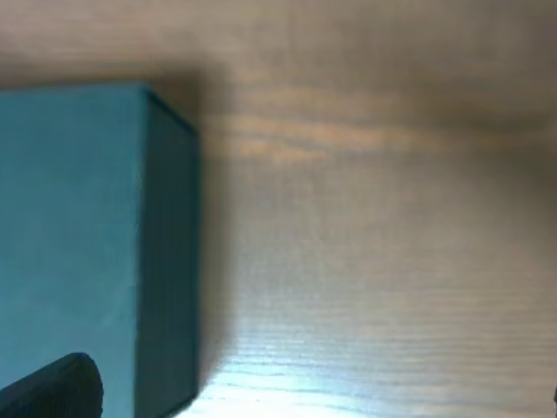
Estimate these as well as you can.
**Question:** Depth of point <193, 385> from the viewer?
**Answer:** 307 mm

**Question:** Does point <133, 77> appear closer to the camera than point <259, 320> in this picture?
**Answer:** Nope

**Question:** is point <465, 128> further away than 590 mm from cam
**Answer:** Nope

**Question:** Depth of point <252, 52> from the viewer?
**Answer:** 345 mm

